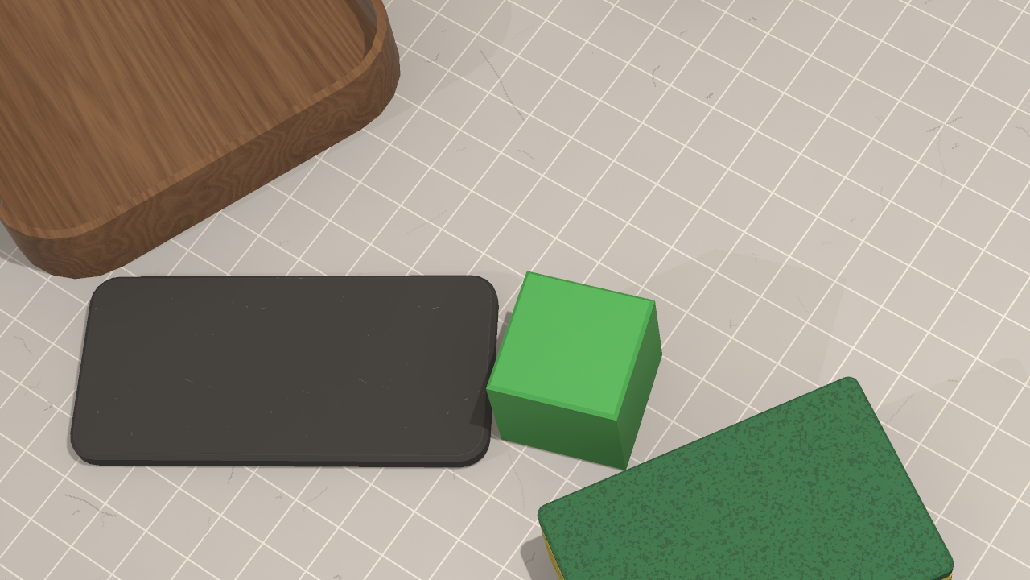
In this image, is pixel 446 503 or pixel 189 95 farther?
pixel 189 95

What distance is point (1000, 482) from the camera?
2.485 feet

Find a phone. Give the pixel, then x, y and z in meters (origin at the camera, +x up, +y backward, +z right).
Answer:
[287,371], at (-0.028, -0.797, -0.079)

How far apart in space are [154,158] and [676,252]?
19.7 cm

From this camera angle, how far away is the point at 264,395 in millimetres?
794

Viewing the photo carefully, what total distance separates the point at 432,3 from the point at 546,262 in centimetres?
12.0

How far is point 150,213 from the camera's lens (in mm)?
816

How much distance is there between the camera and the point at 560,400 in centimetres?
74.0

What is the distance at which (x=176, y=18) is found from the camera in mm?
876

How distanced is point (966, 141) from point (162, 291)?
290mm

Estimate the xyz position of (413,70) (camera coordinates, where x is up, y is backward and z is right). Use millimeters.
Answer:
(81, -856, -38)

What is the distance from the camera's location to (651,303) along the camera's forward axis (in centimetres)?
75.3

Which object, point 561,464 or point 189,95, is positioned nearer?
point 561,464

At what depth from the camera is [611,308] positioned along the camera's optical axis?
0.75 metres

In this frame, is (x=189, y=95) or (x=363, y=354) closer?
(x=363, y=354)

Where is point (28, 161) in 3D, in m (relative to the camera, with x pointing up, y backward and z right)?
(0.048, -0.854, -0.180)

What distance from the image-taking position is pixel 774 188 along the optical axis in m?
0.82

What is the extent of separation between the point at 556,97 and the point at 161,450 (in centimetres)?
19.3
